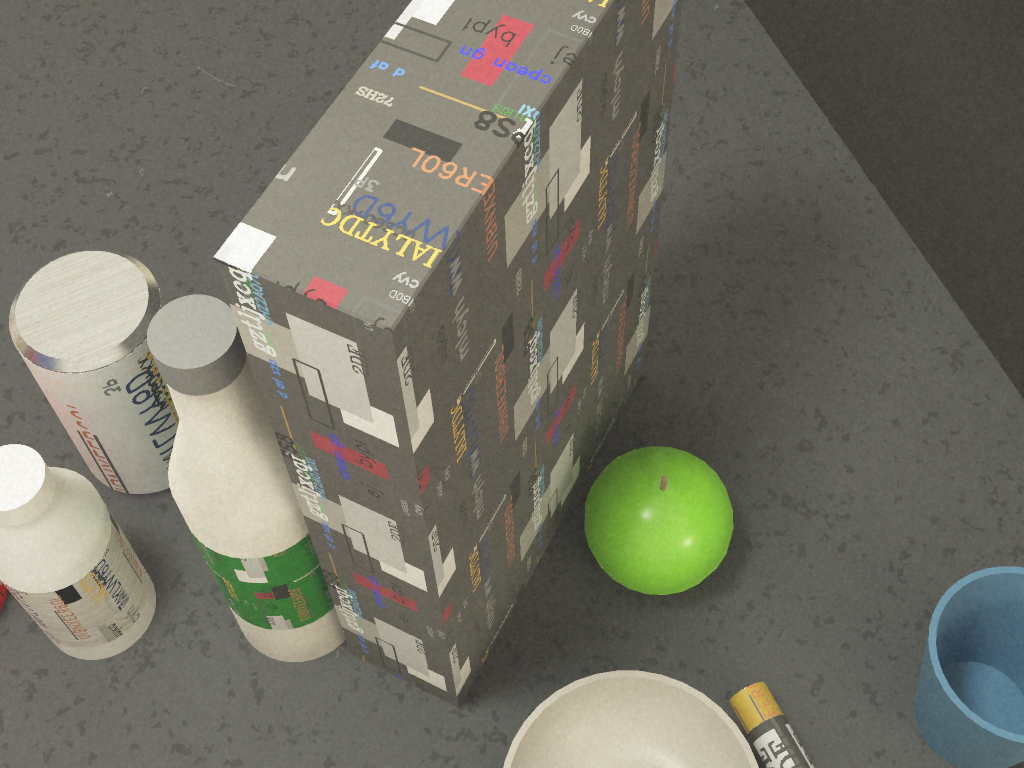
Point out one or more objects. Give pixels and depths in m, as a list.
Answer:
- can (100, 363): 0.587 m
- battery (768, 728): 0.599 m

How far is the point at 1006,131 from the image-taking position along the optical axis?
81.6 cm

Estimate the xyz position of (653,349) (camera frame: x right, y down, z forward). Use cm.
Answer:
(7.5, -1.8, 72.6)

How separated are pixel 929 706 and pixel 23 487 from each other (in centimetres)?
38.3

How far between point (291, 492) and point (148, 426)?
144 millimetres

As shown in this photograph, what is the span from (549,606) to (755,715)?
0.357ft

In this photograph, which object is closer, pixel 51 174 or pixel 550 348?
pixel 550 348

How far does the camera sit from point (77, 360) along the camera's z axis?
58.6 centimetres

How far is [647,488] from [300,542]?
0.523ft

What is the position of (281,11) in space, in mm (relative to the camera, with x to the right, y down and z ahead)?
(-145, -235, 867)

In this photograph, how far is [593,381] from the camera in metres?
0.618

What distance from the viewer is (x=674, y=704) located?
603mm

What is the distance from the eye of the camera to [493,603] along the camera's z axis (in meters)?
0.607

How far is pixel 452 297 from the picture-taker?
39.9 cm

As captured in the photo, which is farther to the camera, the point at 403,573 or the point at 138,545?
the point at 138,545

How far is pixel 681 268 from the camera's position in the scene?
2.472 feet

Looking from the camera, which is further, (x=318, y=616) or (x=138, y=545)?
(x=138, y=545)

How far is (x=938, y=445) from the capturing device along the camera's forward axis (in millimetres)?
691
